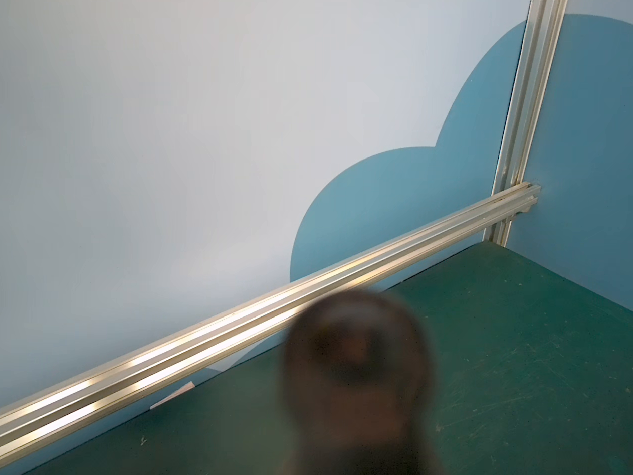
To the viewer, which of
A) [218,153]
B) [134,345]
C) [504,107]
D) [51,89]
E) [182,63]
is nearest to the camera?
[51,89]

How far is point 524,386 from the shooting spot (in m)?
0.331

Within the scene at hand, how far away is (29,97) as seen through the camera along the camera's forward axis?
0.259 metres

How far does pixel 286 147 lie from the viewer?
0.361 metres

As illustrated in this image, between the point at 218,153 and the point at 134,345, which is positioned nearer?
the point at 218,153

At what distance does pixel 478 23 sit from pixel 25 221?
1.631 feet

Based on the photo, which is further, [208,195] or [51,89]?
[208,195]

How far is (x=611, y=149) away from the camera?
41.4 centimetres

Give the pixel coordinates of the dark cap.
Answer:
(356, 354)

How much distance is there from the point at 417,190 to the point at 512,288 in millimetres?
195

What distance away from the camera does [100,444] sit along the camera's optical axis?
1.117 feet

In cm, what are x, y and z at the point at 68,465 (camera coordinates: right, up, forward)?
(-22.8, -19.8, 32.7)

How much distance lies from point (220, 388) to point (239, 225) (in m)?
0.169

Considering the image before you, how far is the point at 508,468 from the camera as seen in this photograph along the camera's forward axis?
0.270 m

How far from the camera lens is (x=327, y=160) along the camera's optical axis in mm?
388

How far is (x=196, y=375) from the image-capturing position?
383mm

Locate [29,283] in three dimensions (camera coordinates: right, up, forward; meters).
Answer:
(-0.227, -0.035, 0.297)

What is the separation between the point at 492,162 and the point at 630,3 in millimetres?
224
